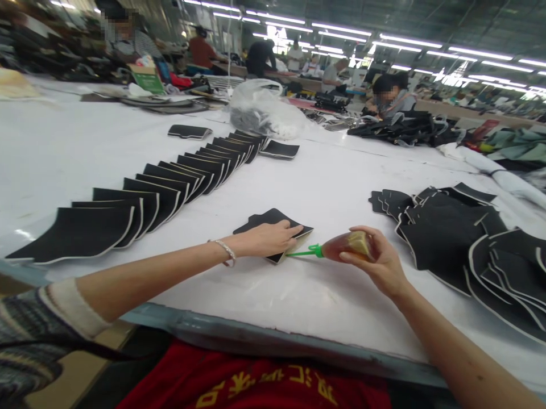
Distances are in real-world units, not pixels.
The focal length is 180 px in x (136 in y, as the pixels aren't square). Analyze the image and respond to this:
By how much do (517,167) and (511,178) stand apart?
22.3cm

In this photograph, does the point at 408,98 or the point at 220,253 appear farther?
the point at 408,98

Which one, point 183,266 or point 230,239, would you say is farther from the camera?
point 230,239

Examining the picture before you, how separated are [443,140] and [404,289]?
1375 mm

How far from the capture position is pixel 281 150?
2.218 feet

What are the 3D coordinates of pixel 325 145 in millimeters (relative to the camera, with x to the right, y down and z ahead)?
(251, -370, 815)

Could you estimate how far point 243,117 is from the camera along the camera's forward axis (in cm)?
81.3

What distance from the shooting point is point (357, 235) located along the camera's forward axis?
24.7 centimetres

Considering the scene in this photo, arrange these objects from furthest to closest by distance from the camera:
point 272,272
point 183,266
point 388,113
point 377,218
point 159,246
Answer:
point 388,113 → point 377,218 → point 159,246 → point 272,272 → point 183,266

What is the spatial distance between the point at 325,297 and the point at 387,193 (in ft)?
1.387

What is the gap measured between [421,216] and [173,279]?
47.7 cm

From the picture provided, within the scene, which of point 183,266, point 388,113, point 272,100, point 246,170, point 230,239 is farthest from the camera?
point 388,113

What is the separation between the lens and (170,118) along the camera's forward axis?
90.1cm

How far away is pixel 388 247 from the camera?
0.239m

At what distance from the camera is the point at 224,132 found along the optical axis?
0.819 m

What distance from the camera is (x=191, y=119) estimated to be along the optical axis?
0.917 meters

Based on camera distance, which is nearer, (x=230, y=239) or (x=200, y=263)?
(x=200, y=263)

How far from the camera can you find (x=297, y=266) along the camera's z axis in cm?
31.9

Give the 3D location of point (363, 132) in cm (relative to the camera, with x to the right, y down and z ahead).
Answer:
(51.4, -53.8, 94.5)

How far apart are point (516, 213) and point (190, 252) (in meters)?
0.973

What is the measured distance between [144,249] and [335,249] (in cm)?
32.0

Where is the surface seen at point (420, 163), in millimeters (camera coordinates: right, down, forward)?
(699, -257, 748)

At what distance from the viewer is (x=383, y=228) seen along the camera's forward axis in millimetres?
399
